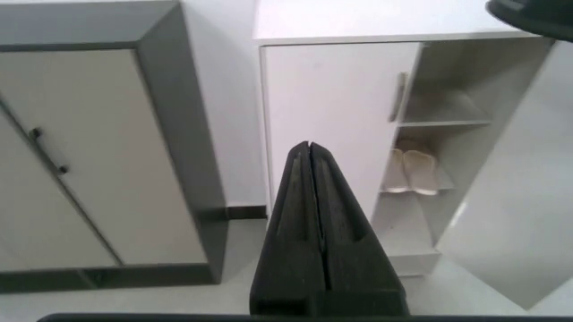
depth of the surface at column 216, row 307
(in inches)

33.1 in

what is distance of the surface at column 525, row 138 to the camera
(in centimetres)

54.8 cm

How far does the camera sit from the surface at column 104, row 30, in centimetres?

46.4 cm

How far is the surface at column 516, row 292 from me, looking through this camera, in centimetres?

69.0 cm

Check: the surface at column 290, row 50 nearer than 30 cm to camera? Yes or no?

no

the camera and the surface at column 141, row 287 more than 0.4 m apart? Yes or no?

yes

